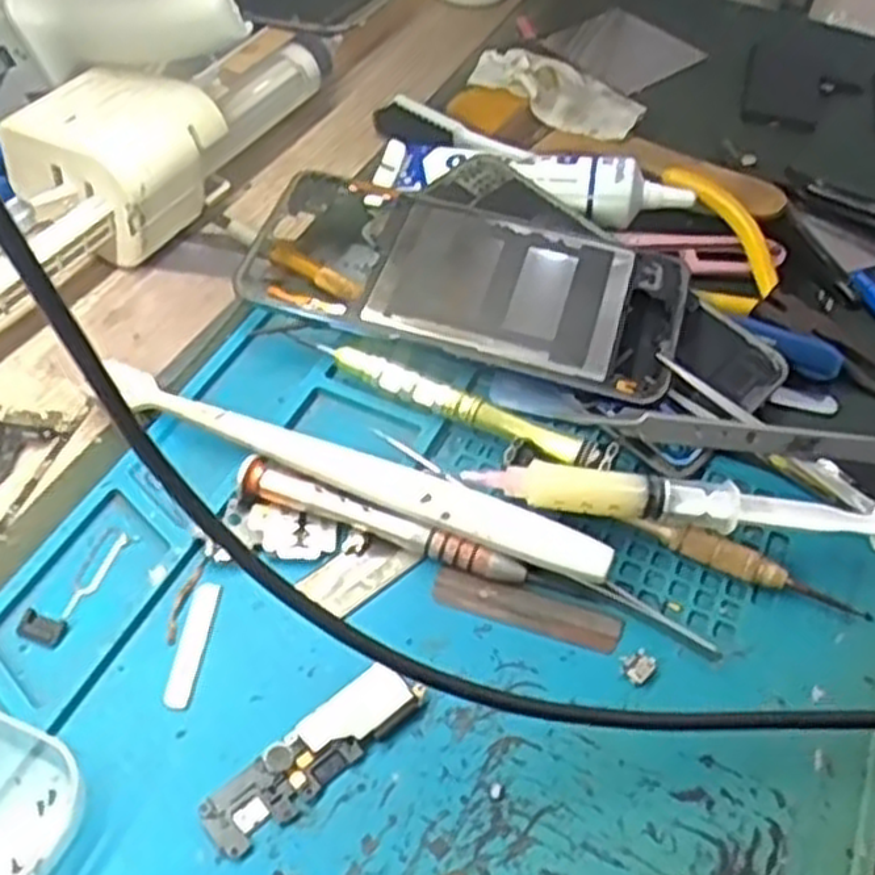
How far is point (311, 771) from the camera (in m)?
0.246
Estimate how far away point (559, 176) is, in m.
0.392
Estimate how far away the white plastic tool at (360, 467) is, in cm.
30.0
